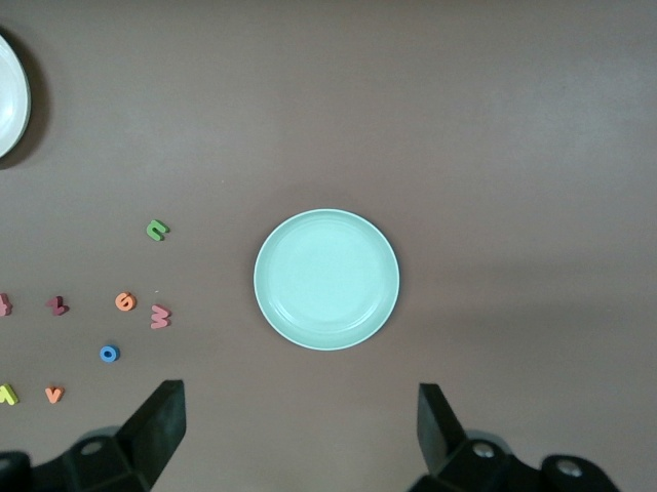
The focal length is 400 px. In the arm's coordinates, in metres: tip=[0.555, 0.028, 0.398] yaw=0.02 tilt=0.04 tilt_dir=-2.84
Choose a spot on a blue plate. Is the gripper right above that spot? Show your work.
Blue plate: pixel (326, 269)
Where the gripper would land: (332, 254)
Error right in the image ≈ -0.008 m
Error up in the image ≈ -0.022 m
Image right, in the arm's axes = (cos(yaw), sin(yaw)) = (cos(0.02), sin(0.02)) = (1.000, 0.020)
Image up, in the arm's axes = (-sin(yaw), cos(yaw)) = (-0.020, 1.000)
Move = error right * image right + error up * image up = -0.008 * (1.000, 0.020) + (-0.022) * (-0.020, 1.000) = (-0.008, -0.022) m
New position = tip + move = (0.555, 0.028) + (-0.008, -0.022) = (0.547, 0.006) m
Distance to move = sqrt((-0.008)^2 + (-0.022)^2) = 0.023 m
Lined up (within 0.02 m)? 0.023 >= 0.02, so no
